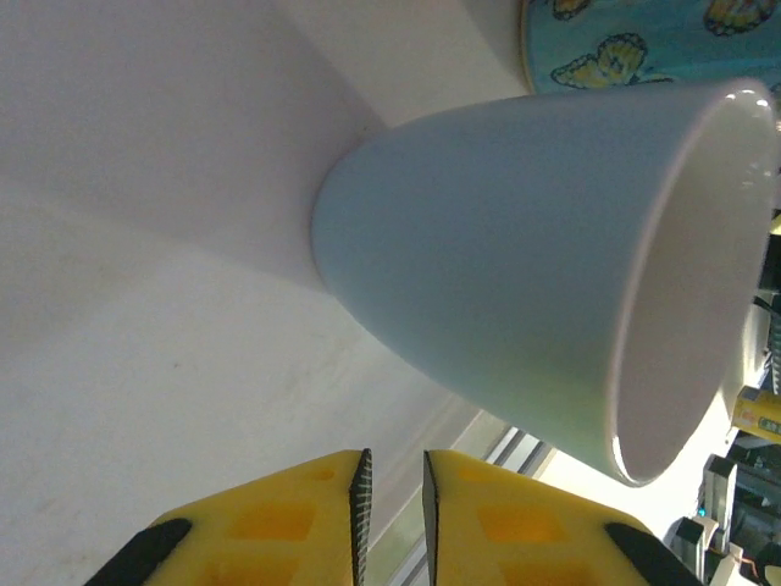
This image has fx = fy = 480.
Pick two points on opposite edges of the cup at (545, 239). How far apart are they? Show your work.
Physical size ≈ 6.9 cm
Opposite edges: (463, 394), (626, 88)
Apparent size = √((626 - 463)² + (394 - 88)²) = 347 px
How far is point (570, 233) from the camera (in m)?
0.074
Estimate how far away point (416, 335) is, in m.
0.110
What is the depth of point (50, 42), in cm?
9.9
